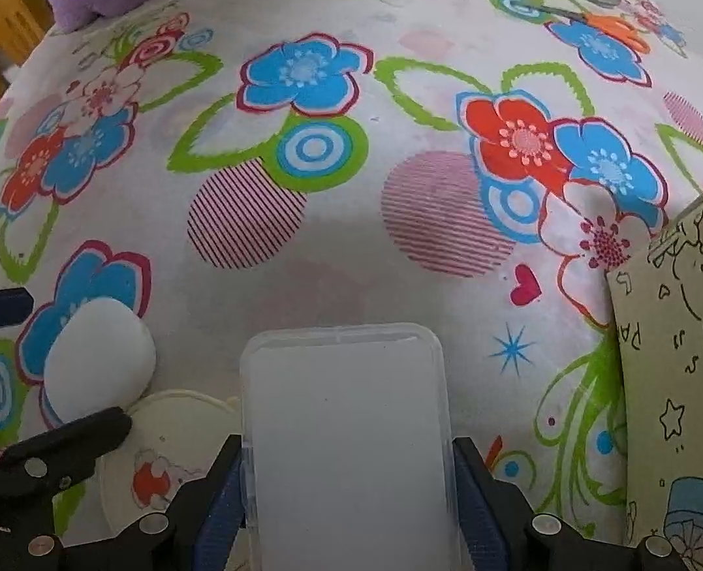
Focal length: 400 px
between the spot at <282, 77> and the spot at <256, 506> which is further from camera
Answer in a sentence.

The spot at <282, 77> sits farther back.

Compared with the spot at <113, 267>, is the spot at <416, 360> closer to the camera?

Yep

What's the camera's distance to the spot at <198, 465>, in millimeters? Tell me briefly.

Approximately 121 millimetres.

Find the depth of the spot at <68, 315>. Answer in millimeters. Tell me briefly.

Close to 156 millimetres.

Given 96 millimetres, is the spot at <474, 169> nearer the camera than that?

Nope

